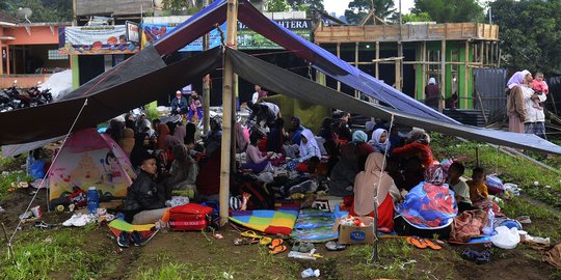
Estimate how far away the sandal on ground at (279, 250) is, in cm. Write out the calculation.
Opposite edges: (268, 252), (287, 247)
Actual span ≈ 18.8 cm
Apparent span = sqrt((287 - 268)^2 + (252 - 247)^2) = 20 px
Focal length ≈ 560 px
Distance from the camera = focal length * actual span / apparent span = 560 * 18.8 / 20 = 526.4 cm
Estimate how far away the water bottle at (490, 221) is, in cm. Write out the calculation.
Opposite edges: (491, 209), (484, 235)
Actual span ≈ 26.8 cm
Apparent span = sqrt((491 - 484)^2 + (235 - 209)^2) = 27 px
Distance from the camera = focal length * actual span / apparent span = 560 * 26.8 / 27 = 555.9 cm
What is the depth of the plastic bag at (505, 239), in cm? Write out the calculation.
Opposite edges: (491, 237), (520, 237)
Actual span ≈ 28.0 cm
Apparent span = 520 - 491 = 29 px
Distance from the camera = focal length * actual span / apparent span = 560 * 28.0 / 29 = 540.7 cm
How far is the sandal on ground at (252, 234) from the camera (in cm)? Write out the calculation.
Opposite edges: (239, 233), (263, 236)
Actual span ≈ 24.1 cm
Apparent span = sqrt((263 - 239)^2 + (236 - 233)^2) = 24 px
Distance from the camera = focal length * actual span / apparent span = 560 * 24.1 / 24 = 562.3 cm
